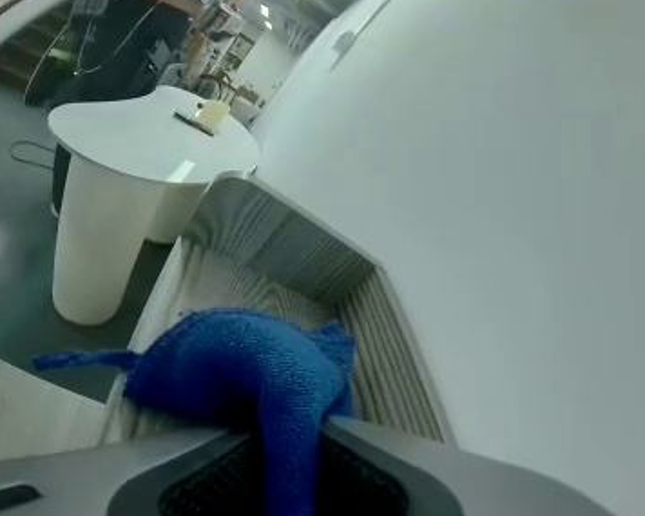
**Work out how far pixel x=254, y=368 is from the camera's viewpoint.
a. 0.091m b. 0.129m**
a

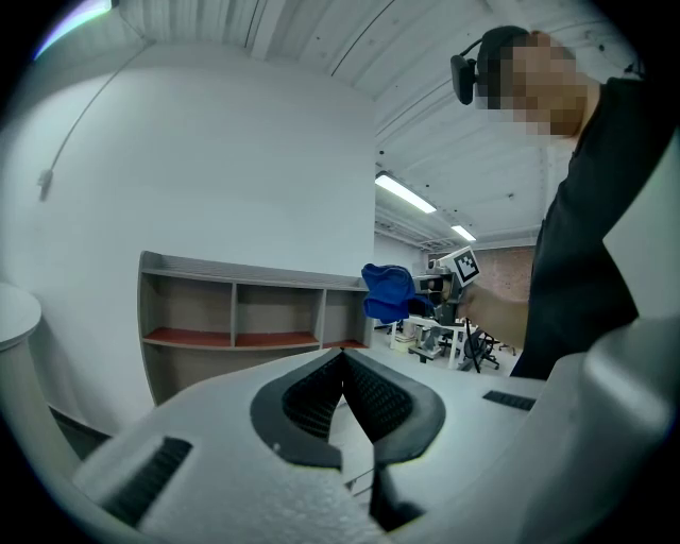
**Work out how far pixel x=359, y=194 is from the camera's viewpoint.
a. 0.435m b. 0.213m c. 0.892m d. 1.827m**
c

